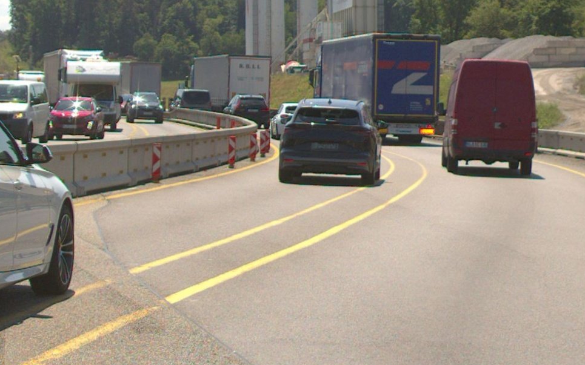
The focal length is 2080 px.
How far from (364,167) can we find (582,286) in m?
19.9

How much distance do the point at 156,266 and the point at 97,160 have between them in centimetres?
1334

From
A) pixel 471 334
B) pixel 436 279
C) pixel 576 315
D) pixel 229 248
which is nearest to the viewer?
pixel 471 334

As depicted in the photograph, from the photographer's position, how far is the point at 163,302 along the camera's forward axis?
14.9m

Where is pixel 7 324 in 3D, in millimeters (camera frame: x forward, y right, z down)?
(13507, -1843, 911)

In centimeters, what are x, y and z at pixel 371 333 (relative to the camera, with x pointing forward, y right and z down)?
(1383, 52, 99)

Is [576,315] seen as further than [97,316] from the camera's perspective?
Yes

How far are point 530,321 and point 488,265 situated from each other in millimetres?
5168

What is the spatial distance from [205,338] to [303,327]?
831 millimetres

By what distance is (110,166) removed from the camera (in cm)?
3218

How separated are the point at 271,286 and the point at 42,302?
8.16 ft

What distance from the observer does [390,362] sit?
474 inches

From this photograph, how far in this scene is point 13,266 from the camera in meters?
13.4

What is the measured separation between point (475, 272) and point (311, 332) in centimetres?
575

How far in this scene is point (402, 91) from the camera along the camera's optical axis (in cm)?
7685

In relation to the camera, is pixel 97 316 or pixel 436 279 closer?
pixel 97 316

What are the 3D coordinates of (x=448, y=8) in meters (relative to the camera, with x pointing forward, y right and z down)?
(76.85, 5.81, -6.44)

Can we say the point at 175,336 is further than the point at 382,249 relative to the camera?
No

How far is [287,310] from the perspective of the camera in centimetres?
1469

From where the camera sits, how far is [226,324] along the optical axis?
13785 millimetres

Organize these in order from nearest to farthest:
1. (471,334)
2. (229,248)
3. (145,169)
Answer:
(471,334)
(229,248)
(145,169)

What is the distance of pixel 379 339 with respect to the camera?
43.2ft

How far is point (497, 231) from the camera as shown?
25.8m
